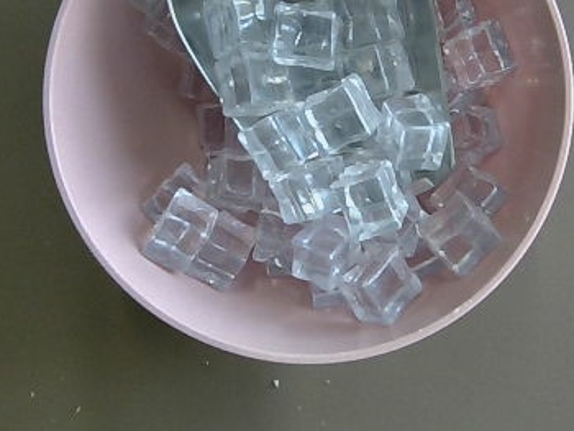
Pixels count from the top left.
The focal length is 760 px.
depth of pixel (484, 158) = 33 cm.
lens-to-pixel (69, 369) distance = 40 cm.
pixel (145, 387) depth = 39 cm.
pixel (28, 25) z-depth = 39 cm.
